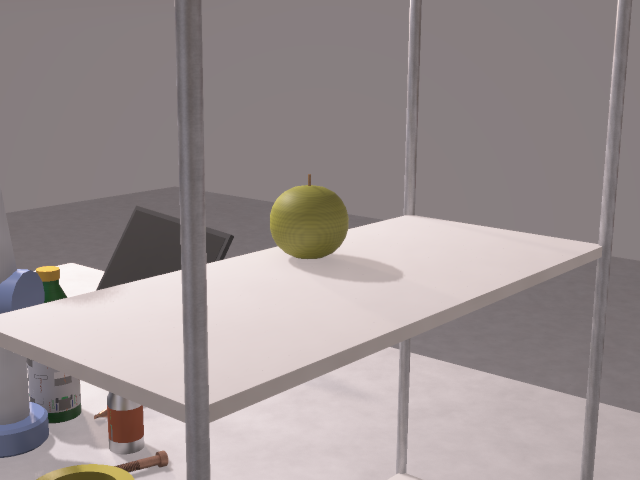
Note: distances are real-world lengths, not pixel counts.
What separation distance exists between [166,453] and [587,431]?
48.7 cm

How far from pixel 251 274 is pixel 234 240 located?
15.636ft

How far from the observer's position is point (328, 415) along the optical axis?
1223 mm

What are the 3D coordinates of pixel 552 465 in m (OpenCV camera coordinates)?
(0.280, 0.272, 1.085)

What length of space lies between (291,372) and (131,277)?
1164 millimetres

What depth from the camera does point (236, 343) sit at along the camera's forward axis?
560mm

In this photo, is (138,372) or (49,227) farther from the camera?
(49,227)

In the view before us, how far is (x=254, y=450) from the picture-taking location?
1117 millimetres

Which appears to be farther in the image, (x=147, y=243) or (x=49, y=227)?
(x=49, y=227)

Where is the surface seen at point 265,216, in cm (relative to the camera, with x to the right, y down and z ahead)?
(-37.6, -16.2, 621.3)

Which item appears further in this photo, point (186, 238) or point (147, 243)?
point (147, 243)

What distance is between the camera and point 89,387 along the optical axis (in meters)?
1.31

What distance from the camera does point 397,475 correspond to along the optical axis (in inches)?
40.73

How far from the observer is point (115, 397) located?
3.579ft

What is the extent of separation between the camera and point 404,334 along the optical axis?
1.963ft

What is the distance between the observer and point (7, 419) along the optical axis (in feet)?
3.61

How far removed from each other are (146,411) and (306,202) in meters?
0.60
